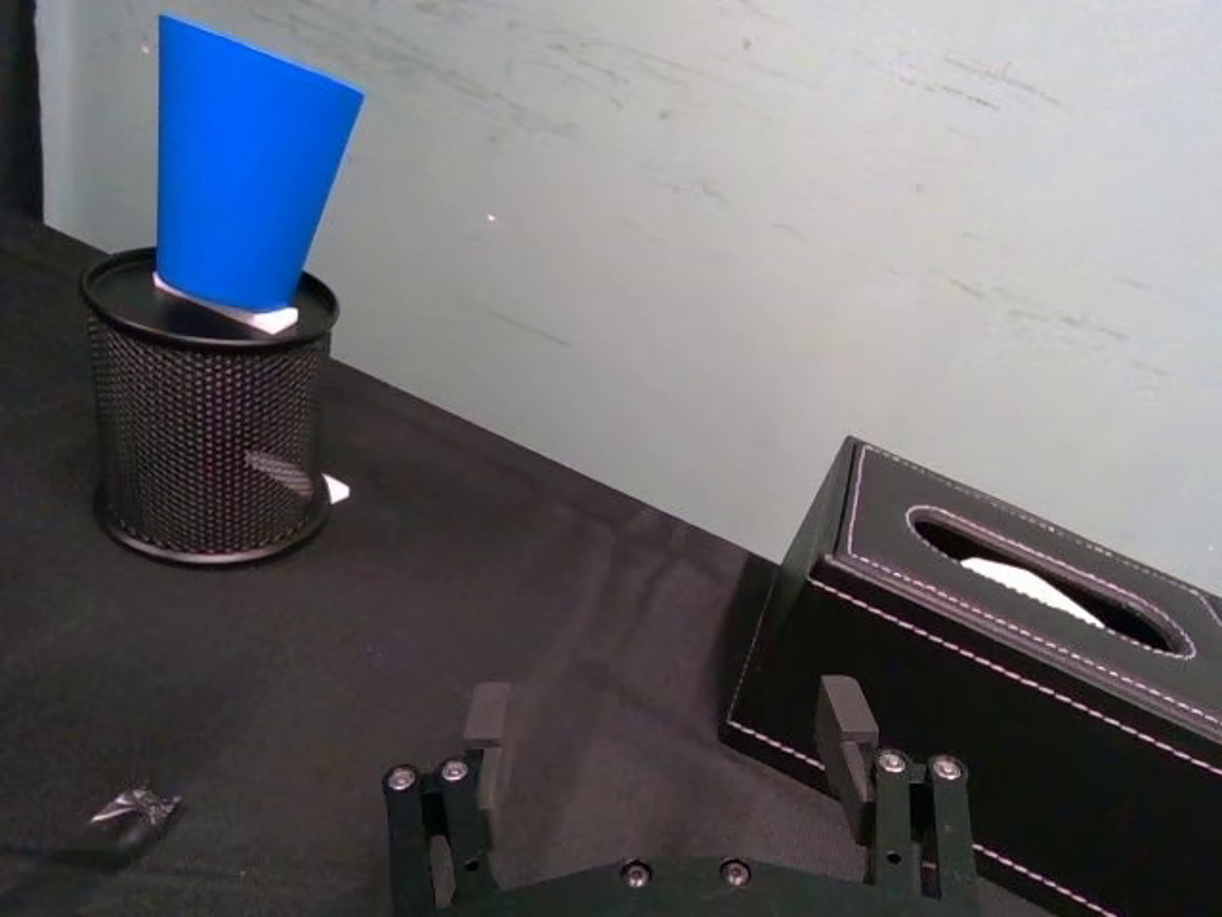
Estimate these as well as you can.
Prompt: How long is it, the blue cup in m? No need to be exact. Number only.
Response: 0.08

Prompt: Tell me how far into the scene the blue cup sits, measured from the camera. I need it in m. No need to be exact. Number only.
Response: 0.23

